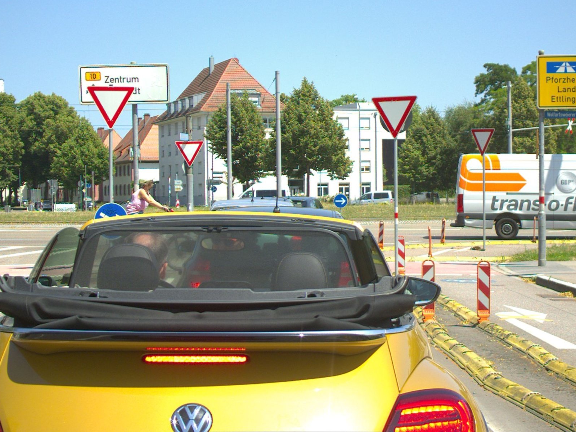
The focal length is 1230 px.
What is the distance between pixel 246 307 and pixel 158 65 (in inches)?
870

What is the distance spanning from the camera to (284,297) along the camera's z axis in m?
4.64

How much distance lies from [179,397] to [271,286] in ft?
4.24

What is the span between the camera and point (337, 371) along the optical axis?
11.4 ft

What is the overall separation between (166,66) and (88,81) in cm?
167

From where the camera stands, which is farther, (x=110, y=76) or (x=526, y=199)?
(x=526, y=199)

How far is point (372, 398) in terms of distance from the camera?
3.42 meters

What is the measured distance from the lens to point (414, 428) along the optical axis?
3.51 metres

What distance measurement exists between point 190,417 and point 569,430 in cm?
515

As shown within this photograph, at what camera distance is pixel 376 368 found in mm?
3565

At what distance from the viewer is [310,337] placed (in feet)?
11.9

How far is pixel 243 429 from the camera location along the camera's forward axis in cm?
329

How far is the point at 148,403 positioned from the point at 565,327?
38.9 feet

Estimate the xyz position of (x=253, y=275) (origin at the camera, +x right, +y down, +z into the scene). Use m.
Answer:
(-0.13, 0.22, 4.63)

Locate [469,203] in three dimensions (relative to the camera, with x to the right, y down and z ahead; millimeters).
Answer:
(5615, -378, 38058)

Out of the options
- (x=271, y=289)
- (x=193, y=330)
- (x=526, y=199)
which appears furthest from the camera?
(x=526, y=199)

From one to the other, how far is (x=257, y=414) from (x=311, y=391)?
187mm

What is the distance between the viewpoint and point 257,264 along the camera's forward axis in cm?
465

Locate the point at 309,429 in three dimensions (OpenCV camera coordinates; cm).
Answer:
(6, 58, 338)

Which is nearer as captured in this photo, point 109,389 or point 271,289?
point 109,389

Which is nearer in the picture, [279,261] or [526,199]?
[279,261]

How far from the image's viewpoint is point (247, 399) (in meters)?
3.40

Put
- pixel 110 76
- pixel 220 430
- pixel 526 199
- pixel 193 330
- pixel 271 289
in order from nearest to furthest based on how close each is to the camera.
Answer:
pixel 220 430, pixel 193 330, pixel 271 289, pixel 110 76, pixel 526 199
